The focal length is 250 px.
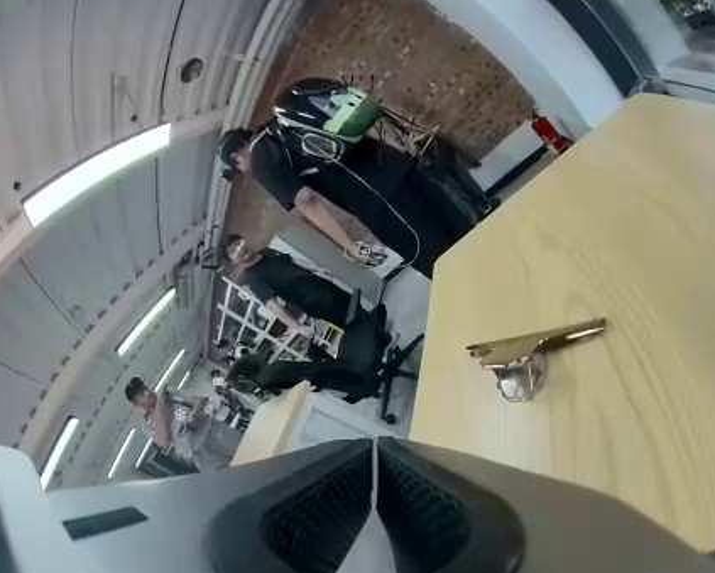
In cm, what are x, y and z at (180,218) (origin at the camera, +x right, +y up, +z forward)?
(-249.9, 98.6, 322.4)

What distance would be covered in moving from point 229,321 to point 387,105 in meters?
4.42

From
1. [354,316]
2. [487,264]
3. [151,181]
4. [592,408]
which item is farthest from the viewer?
[151,181]

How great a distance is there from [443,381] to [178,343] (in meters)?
6.02

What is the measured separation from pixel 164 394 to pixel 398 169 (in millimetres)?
2400

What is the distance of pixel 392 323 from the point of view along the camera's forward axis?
8.354ft

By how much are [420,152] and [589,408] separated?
7.568ft

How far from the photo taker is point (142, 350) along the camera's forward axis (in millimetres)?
3984

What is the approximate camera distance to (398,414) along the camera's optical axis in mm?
1572

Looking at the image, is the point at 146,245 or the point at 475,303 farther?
the point at 146,245

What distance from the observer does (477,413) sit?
0.27 m

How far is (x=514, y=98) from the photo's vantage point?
1.76 meters

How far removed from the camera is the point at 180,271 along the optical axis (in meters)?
3.88

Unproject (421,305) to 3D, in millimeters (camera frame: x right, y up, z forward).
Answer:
(580, -165, 2255)

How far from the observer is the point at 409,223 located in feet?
3.71

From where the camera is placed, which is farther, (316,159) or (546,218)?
(316,159)

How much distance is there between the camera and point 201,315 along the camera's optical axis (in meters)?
5.16

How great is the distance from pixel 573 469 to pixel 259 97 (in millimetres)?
3363

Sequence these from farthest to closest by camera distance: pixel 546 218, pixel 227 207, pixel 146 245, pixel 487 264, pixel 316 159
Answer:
pixel 227 207 → pixel 146 245 → pixel 316 159 → pixel 487 264 → pixel 546 218

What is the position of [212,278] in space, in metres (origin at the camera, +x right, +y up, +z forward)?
(-2.830, 0.199, 4.673)

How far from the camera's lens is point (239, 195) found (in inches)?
133.79

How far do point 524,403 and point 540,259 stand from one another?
0.22m

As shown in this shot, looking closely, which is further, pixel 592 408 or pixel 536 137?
pixel 536 137
